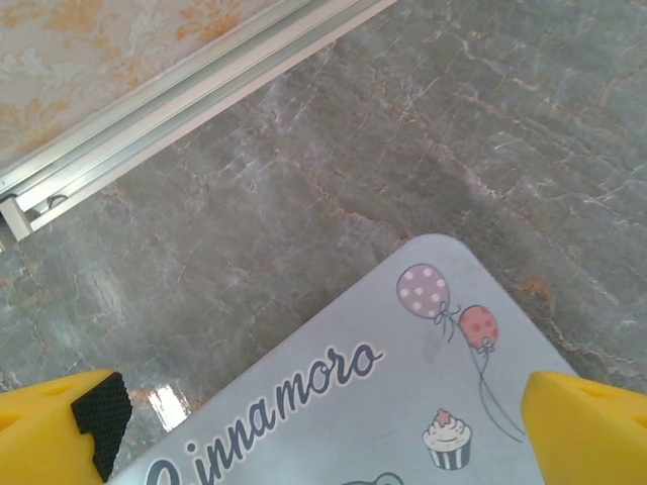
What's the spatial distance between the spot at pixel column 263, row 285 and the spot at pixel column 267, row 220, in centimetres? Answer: 3.3
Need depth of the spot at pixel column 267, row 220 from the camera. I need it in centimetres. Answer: 20.6
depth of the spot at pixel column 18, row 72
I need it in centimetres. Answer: 20.8
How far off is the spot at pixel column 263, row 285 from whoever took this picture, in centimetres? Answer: 20.0
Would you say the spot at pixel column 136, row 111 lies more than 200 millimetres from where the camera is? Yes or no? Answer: Yes.
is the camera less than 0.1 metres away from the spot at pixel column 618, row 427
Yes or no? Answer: Yes.
